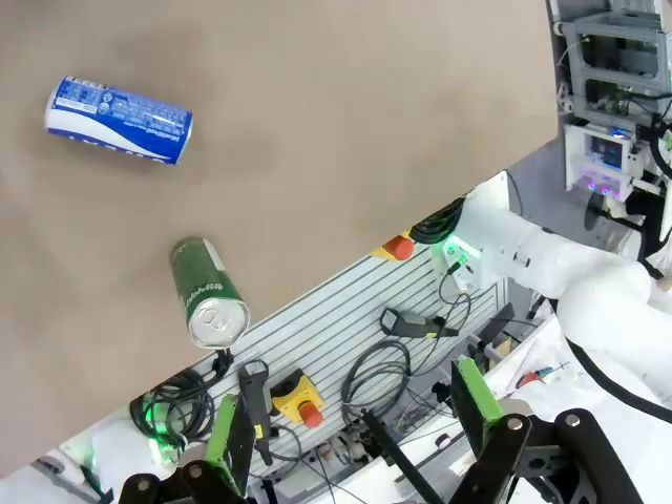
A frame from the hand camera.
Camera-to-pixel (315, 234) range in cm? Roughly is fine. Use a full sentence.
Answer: The distance from the camera to pixel (315, 234) is 49 cm.
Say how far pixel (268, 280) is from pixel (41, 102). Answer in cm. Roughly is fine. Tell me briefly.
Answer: Straight-line distance, pixel (268, 280) to pixel (41, 102): 34 cm.
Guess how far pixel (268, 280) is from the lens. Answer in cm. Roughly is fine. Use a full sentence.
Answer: Measured from the camera, pixel (268, 280) is 47 cm away.
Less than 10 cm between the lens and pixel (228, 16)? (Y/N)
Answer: N
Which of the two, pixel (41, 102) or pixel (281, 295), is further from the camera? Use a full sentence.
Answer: Of pixel (41, 102) and pixel (281, 295), the more distant from the viewpoint is pixel (281, 295).
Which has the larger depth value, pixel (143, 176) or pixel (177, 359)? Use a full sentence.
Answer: Comparing pixel (177, 359) and pixel (143, 176), the more distant object is pixel (177, 359).
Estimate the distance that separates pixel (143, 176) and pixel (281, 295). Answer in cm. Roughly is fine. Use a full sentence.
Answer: distance from pixel (143, 176) to pixel (281, 295) is roughly 23 cm
